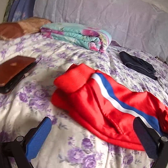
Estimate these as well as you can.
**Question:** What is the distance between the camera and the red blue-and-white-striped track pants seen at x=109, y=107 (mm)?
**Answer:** 176mm.

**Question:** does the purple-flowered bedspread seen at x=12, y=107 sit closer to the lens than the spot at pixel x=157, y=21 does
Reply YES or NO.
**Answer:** YES.

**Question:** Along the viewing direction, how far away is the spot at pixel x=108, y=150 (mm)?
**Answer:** 119mm.

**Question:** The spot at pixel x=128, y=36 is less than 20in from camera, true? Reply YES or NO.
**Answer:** NO.

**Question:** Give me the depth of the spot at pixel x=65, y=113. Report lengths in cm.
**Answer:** 14.3cm.

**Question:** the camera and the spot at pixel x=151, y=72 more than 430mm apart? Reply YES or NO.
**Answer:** YES.

